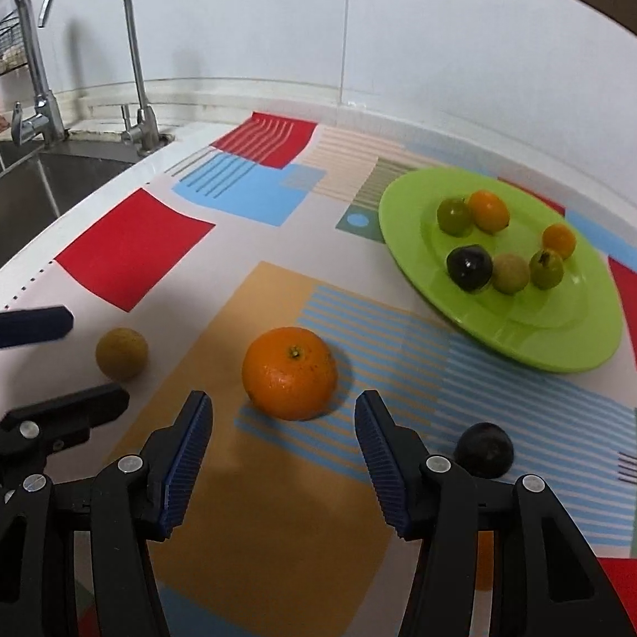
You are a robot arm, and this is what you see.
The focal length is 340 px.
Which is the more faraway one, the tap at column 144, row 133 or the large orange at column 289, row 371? The tap, I'd say.
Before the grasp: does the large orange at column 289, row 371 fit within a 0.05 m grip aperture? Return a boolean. true
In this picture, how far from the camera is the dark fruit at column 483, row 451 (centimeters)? Close to 12 cm.
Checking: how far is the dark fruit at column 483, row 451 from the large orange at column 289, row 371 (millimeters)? Roughly 90 mm.
